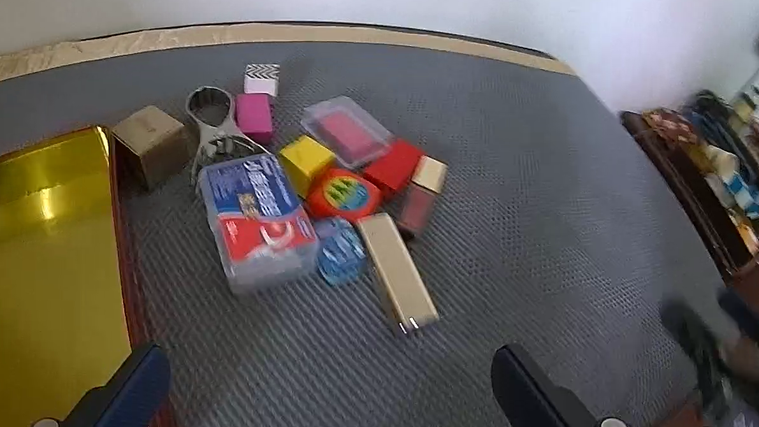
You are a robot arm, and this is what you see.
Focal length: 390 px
Of the brown cube at (150, 146) or the round orange tape at (343, 193), which would a left-moving sweep hit last?
The brown cube
After rotating this photo by 360 degrees, is the brown cube at (150, 146) to the left or right of the gold bar at (400, 276)?
Left
